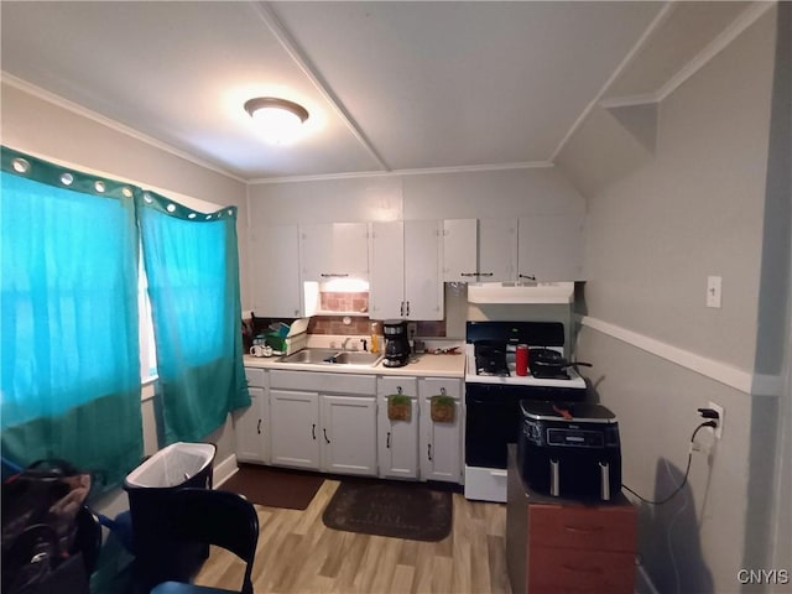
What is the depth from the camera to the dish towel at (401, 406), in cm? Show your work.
Edges: (399, 394), (399, 421)
True size parallel to the image plane ~ 21.1 cm
Size in the image = 421 - 394 = 27 px
Focal length ~ 330 px
Distance from the camera = focal length * true size / size in the image = 330 * 21.1 / 27 = 257.9 cm
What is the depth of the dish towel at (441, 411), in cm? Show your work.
Edges: (443, 395), (443, 423)
True size parallel to the image plane ~ 20.9 cm
Size in the image = 423 - 395 = 28 px
Distance from the camera = focal length * true size / size in the image = 330 * 20.9 / 28 = 246.3 cm
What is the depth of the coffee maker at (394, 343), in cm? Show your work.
Edges: (396, 319), (397, 367)
True size parallel to the image plane ~ 39.6 cm
Size in the image = sqrt((397 - 396)**2 + (367 - 319)**2) = 48 px
Distance from the camera = focal length * true size / size in the image = 330 * 39.6 / 48 = 272.2 cm
